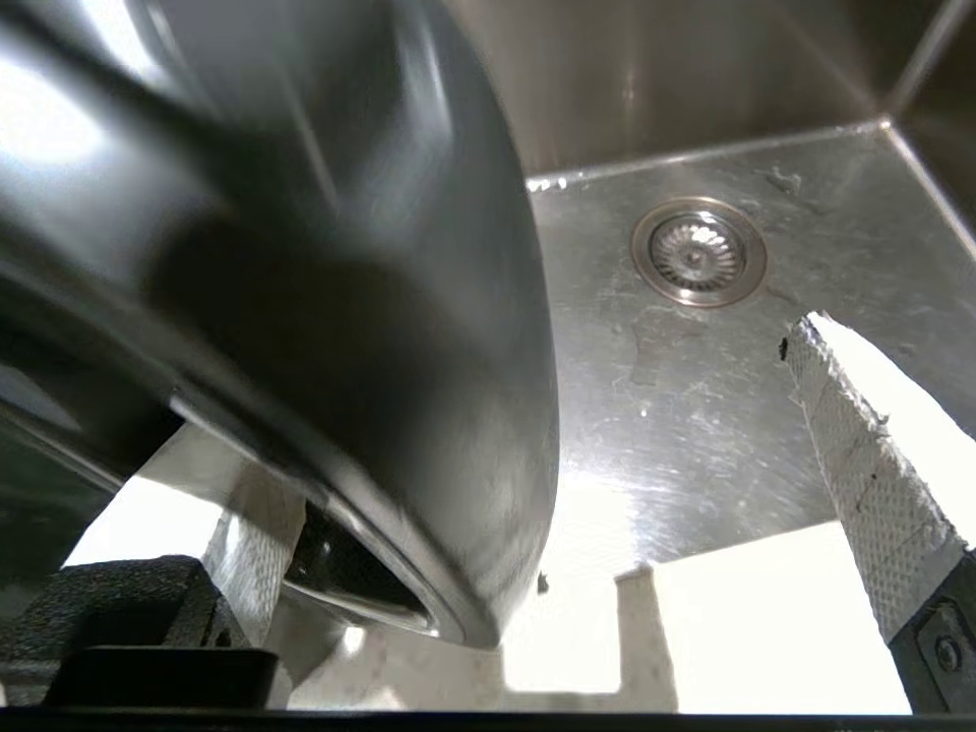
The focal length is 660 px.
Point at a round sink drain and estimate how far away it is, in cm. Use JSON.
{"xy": [696, 242], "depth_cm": 58.3}
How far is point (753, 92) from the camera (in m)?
0.582
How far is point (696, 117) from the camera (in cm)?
59.4
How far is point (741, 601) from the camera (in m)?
0.234
